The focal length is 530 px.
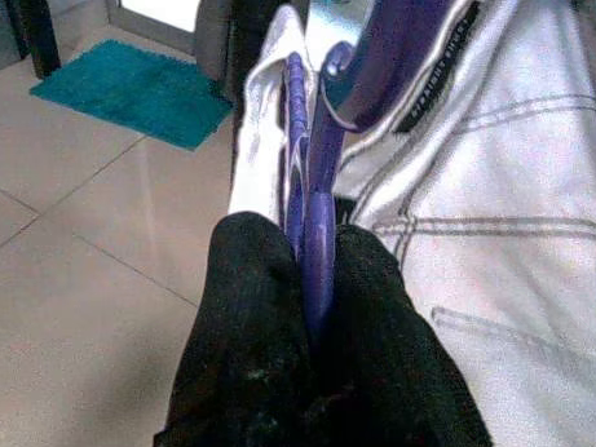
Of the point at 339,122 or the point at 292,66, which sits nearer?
the point at 339,122

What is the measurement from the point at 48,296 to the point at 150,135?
46.1 cm

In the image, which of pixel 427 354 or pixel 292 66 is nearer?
pixel 427 354

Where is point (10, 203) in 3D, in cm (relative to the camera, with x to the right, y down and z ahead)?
(-57.8, -4.0, 100.3)

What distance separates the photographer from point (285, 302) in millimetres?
69

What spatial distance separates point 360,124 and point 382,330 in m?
0.026

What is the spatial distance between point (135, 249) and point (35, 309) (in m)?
0.202

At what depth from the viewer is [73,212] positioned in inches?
39.85

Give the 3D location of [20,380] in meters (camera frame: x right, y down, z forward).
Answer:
(-0.443, 0.251, 0.807)

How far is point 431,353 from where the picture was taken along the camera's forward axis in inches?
2.58

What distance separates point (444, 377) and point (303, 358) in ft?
0.055

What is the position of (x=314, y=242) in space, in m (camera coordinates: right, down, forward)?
(0.002, 0.003, 0.077)

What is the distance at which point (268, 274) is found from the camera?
0.071 meters

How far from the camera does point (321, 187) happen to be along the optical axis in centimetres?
8.3

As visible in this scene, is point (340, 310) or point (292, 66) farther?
point (292, 66)

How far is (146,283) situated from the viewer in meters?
0.939

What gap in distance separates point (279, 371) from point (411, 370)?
16mm

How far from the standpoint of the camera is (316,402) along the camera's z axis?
65 millimetres

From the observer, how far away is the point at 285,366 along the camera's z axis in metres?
0.061

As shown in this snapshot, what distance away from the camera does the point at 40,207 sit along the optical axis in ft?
3.301

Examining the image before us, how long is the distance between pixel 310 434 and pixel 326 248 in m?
0.026
